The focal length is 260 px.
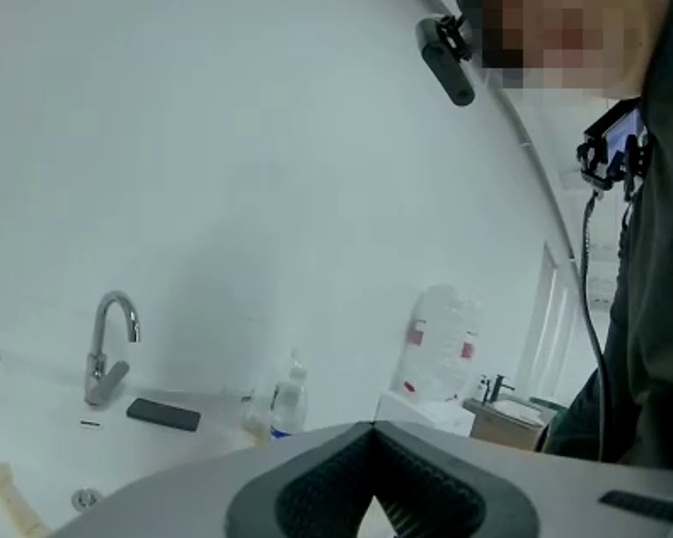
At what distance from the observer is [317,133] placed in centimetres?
74.5

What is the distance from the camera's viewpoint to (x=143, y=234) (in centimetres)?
50.8

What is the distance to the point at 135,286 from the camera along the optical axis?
50.2 centimetres

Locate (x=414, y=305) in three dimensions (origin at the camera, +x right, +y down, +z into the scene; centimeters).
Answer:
(32.3, 14.9, 101.7)

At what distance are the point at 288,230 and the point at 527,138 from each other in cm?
220.8

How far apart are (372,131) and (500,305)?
4.549ft

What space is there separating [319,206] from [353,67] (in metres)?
0.545

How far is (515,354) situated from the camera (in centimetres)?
178.6

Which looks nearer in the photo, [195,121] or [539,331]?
[195,121]

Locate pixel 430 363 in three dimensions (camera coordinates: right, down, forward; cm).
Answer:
(35.1, 35.6, 88.1)

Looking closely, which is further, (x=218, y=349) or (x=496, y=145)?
(x=496, y=145)

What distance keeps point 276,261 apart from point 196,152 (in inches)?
13.07

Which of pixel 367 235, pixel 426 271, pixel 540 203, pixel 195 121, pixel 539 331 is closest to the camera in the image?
pixel 195 121

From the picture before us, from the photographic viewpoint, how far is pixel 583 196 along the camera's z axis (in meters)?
1.999

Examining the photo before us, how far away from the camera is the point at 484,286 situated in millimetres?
1371

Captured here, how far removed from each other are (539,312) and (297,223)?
290.5cm

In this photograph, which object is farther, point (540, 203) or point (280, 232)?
point (540, 203)

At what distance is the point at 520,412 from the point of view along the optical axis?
48.72 inches

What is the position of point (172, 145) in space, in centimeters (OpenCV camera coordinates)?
(-37.2, -28.4, 52.5)

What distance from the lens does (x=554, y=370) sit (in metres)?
2.772

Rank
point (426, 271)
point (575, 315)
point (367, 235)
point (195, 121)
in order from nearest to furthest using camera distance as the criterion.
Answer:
point (195, 121)
point (367, 235)
point (426, 271)
point (575, 315)

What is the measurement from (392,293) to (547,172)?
2163 millimetres

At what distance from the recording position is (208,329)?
0.593 meters
